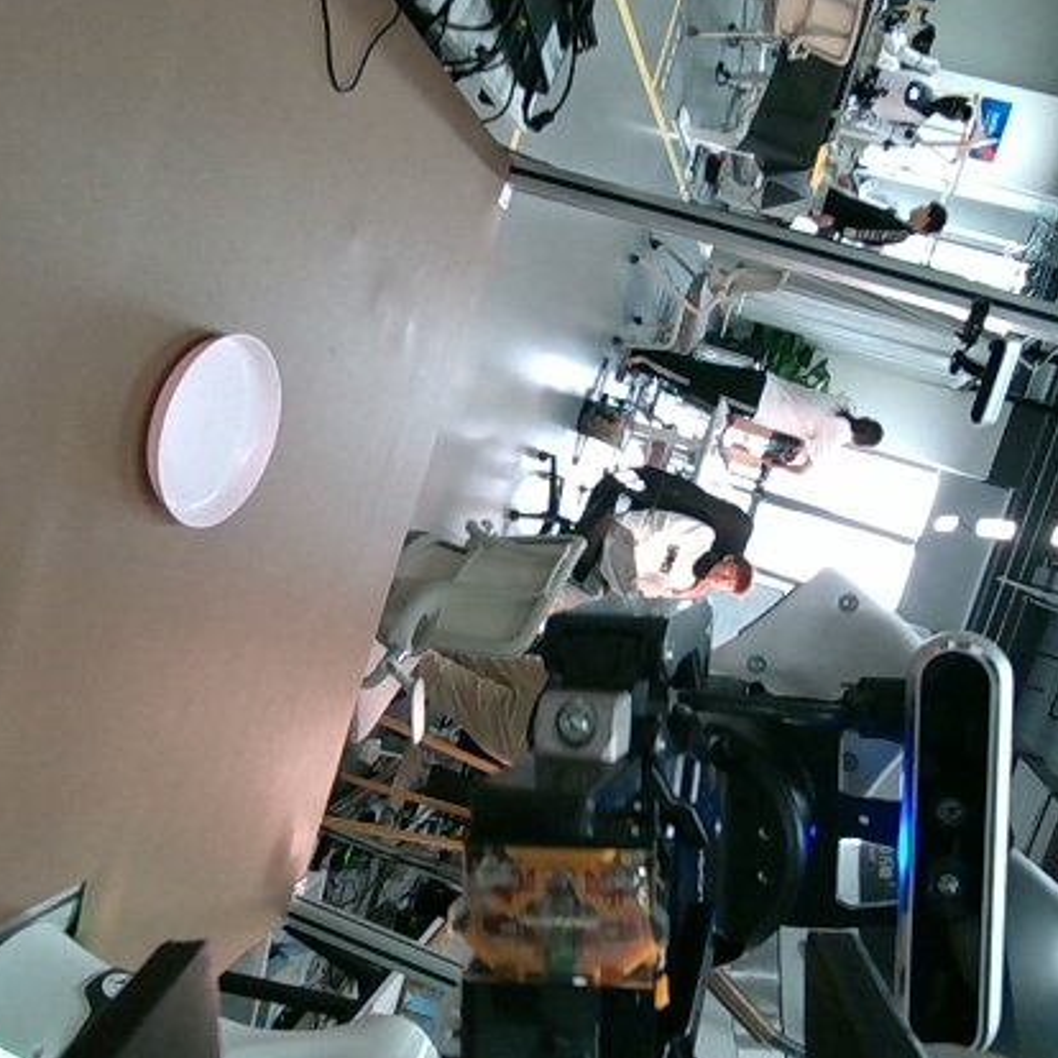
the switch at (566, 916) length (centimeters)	4.2
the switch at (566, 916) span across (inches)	1.2
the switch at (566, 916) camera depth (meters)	0.222
